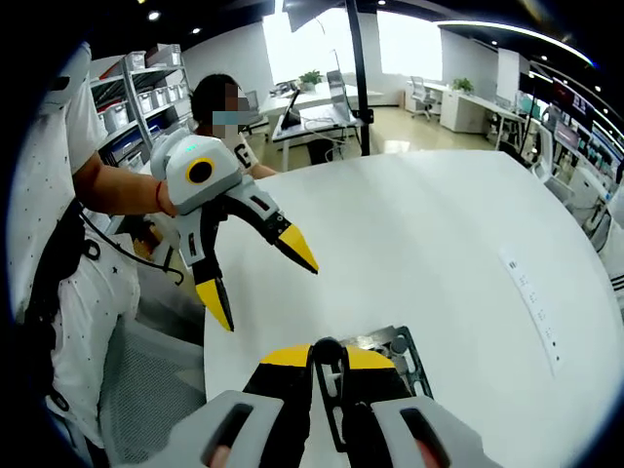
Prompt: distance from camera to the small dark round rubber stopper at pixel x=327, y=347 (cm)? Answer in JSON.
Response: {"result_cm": 11.7}

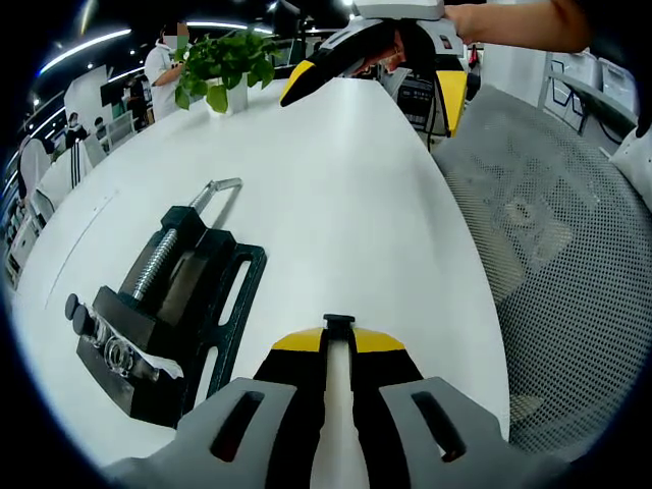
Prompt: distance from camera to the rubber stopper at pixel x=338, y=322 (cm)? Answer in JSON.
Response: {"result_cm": 12.4}

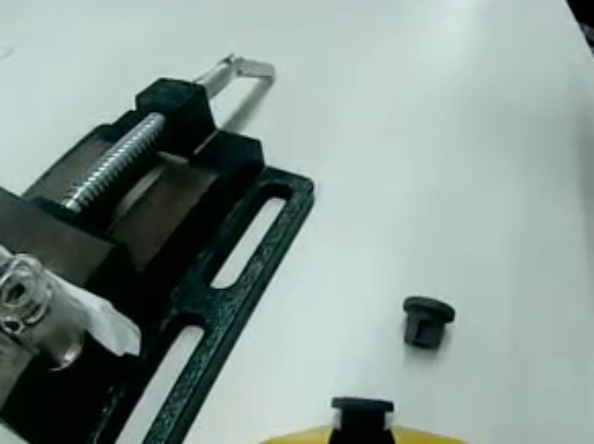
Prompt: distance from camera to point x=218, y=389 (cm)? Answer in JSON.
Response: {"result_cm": 13.7}

